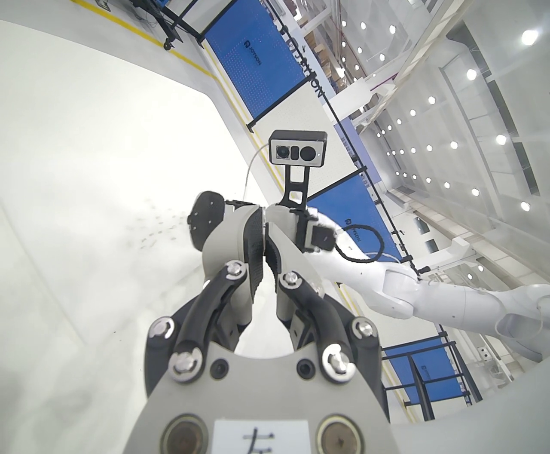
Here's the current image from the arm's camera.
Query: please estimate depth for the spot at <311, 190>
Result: Its depth is about 324.4cm.
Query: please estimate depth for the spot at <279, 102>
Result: Its depth is about 293.4cm.
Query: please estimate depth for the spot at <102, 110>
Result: Its depth is about 30.5cm.
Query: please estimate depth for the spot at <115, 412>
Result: Its depth is about 18.5cm.
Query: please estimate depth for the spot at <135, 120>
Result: Its depth is about 35.6cm.
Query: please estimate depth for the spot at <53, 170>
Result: Its depth is about 21.9cm.
